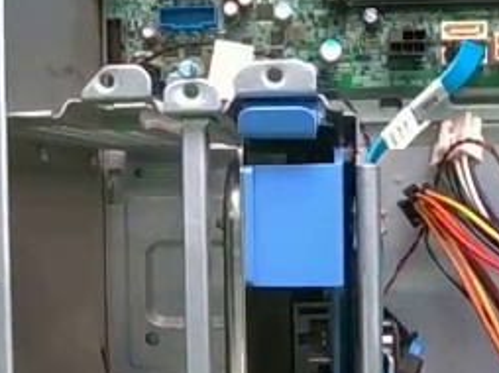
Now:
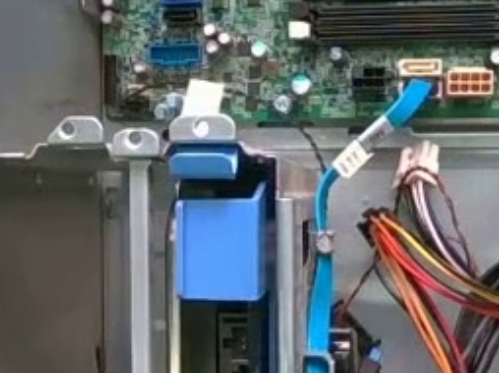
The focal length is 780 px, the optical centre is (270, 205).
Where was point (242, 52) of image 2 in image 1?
[263, 14]
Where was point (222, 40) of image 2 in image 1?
[243, 0]
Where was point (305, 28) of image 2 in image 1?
out of view
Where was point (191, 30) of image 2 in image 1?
out of view
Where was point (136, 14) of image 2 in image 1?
out of view
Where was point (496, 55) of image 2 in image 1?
out of view
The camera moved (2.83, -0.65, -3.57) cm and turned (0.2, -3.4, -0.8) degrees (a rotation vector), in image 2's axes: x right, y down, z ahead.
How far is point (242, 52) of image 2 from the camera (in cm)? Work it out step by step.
Match in image 1: (263, 14)
Lens distortion: small
Corrected for the turn = (263, 14) rotated by (-0.2, 3.4, 0.8) degrees = (312, 17)
Disparity in x = 312 − 242 = 70 px
Pixels from centre = 312 − 270 = 42 px
Depth = (focal length × move right − pixels from centre × move ahead) / disparity = (780 × 2.83 − 42 × (-3.57)) / 70 = (2207.4 − (-149.94)) / 70 = 2357.34 / 70 = 33.7 cm
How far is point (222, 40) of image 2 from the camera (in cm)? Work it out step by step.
Match in image 1: (243, 0)
Lens distortion: small
Corrected for the turn = (243, 0) rotated by (-0.2, 3.4, 0.8) degrees = (292, 3)
Disparity in x = 292 − 222 = 70 px
Pixels from centre = 292 − 270 = 22 px
Depth = (focal length × move right − pixels from centre × move ahead) / disparity = (780 × 2.83 − 22 × (-3.57)) / 70 = (2207.4 − (-78.54)) / 70 = 2285.94 / 70 = 32.7 cm
